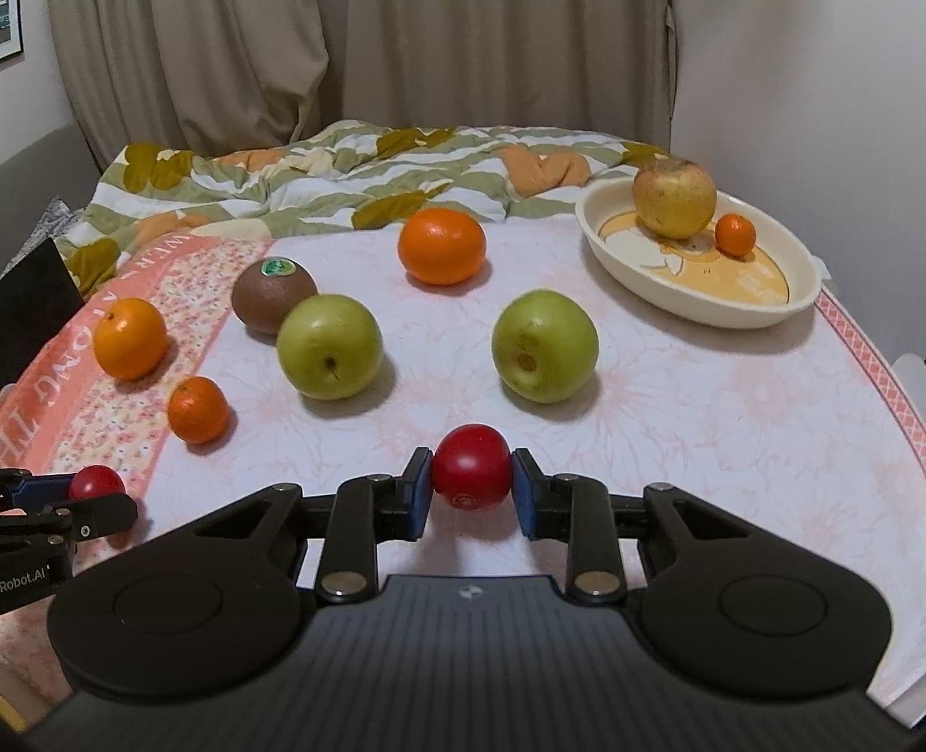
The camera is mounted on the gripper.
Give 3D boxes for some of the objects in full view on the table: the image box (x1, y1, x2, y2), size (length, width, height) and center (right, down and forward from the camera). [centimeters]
- green apple: [491, 289, 599, 404]; [4.2, 3.7, 4.7]; [3.8, -0.7, 20.0] cm
- green apple: [276, 294, 383, 401]; [5.1, 3.6, 4.7]; [-6.4, -0.8, 20.8] cm

